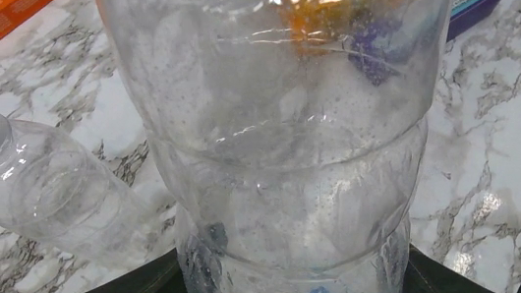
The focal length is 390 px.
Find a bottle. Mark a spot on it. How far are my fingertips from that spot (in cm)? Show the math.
Where the fingertips would meet: pixel (299, 235), depth ≈ 14.9 cm
Bottle: pixel (63, 201), depth ≈ 22.0 cm
Forward = object depth − fingertip depth = 22.0 − 14.9 = 7.1 cm
Right of the fingertips ≈ -14.0 cm
Down from the fingertips ≈ -1.0 cm
Total distance = √(forward² + right² + down²) = √(7.1² + (-14.0)² + (-1.0)²) = 15.7 cm
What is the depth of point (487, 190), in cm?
38.9
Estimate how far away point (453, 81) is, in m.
0.44
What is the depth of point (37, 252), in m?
0.35
